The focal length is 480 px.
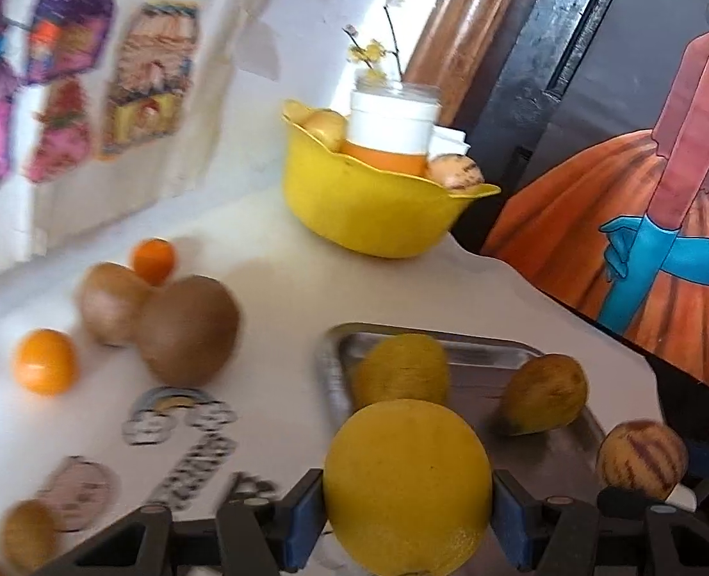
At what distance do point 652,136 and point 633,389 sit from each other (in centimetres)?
45.5

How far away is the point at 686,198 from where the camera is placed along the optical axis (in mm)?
651

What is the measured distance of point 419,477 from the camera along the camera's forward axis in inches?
4.64

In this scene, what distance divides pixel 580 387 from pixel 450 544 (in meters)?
0.215

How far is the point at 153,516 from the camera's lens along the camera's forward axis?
0.085 m

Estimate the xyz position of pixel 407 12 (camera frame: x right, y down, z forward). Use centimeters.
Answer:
(5.1, -32.6, 48.8)

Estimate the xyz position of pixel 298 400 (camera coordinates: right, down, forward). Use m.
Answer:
(-0.033, 0.064, 0.268)

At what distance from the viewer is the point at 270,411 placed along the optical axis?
253 millimetres

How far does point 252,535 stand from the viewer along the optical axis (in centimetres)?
8.1

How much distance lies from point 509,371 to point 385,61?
12.91 inches

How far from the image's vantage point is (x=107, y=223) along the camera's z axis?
1.011 ft

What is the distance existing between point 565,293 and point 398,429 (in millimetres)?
754

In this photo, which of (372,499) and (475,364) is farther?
(475,364)

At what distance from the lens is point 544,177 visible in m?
0.723

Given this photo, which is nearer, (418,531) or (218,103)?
(418,531)

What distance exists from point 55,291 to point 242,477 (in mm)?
180

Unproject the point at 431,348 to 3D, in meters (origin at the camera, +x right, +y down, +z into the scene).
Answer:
(0.043, 0.033, 0.261)

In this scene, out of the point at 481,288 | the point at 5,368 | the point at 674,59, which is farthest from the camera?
the point at 674,59

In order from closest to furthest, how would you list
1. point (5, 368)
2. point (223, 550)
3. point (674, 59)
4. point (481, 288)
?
1. point (223, 550)
2. point (5, 368)
3. point (481, 288)
4. point (674, 59)

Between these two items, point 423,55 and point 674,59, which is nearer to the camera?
point 423,55

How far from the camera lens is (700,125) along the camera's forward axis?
595 millimetres

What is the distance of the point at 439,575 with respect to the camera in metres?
0.116

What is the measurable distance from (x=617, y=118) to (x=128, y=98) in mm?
689
